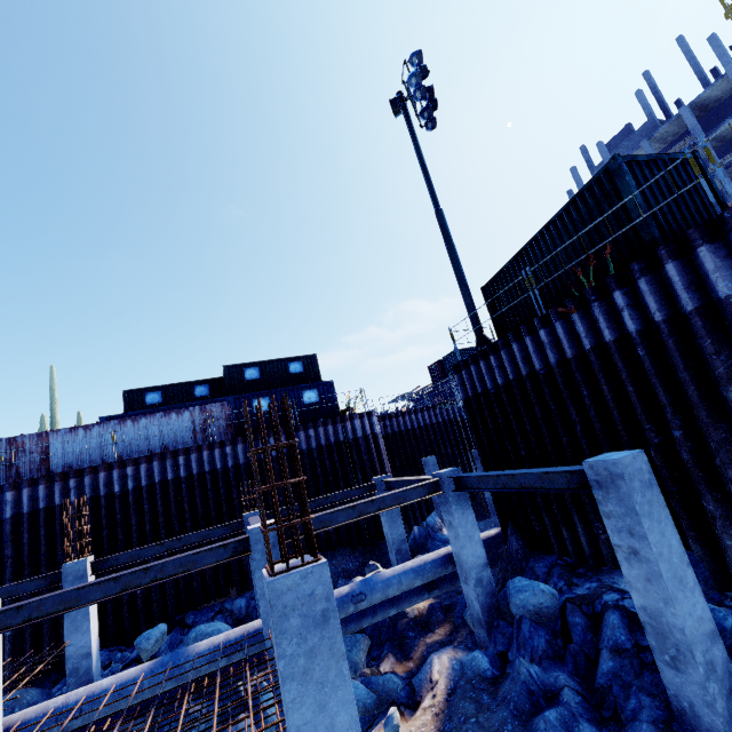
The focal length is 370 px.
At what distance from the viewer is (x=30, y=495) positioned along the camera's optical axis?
14414 mm

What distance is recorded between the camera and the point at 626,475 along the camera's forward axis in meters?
5.28

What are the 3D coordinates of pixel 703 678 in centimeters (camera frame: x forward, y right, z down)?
(468, 432, 400)

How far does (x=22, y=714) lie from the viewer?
7551 millimetres

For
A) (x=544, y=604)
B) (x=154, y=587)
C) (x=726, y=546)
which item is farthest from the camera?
(x=154, y=587)

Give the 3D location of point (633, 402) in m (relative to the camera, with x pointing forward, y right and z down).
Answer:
(7.37, 5.38, 0.73)

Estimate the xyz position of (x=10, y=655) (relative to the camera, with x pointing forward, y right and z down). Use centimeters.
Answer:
(1288, -1250, 1021)

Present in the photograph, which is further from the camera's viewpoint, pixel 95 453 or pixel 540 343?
pixel 95 453

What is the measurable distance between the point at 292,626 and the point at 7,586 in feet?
39.4

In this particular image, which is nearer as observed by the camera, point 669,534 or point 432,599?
point 669,534

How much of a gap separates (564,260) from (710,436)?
17.7ft

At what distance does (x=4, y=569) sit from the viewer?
13594 mm

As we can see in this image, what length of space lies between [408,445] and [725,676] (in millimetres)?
19973

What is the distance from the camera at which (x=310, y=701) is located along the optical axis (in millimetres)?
3277

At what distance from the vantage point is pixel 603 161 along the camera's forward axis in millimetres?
49344

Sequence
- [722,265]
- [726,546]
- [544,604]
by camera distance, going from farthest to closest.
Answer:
1. [544,604]
2. [726,546]
3. [722,265]

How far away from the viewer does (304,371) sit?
81.1ft

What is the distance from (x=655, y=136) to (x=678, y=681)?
5415cm

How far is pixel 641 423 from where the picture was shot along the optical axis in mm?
7305

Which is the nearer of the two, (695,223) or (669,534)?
(669,534)

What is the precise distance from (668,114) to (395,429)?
54099 mm

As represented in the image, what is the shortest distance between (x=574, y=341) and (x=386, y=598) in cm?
856

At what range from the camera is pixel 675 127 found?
3991cm
